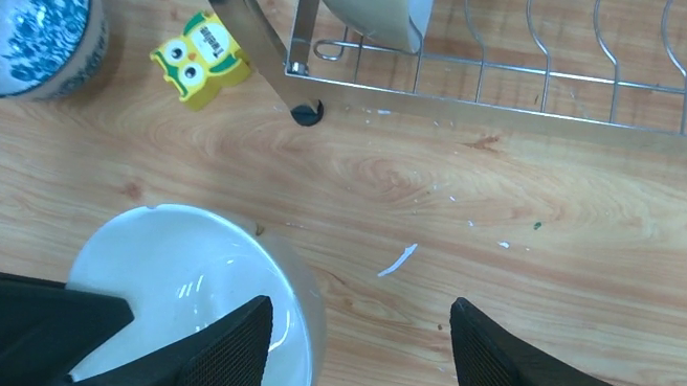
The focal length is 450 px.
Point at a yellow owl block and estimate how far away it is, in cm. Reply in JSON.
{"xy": [201, 60], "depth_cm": 32.1}
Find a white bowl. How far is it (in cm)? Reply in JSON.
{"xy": [177, 258], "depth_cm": 21.0}
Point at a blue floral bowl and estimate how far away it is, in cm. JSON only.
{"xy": [22, 47], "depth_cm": 34.3}
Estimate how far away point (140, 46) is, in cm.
34.9
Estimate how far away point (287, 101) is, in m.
0.303
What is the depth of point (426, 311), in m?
0.302
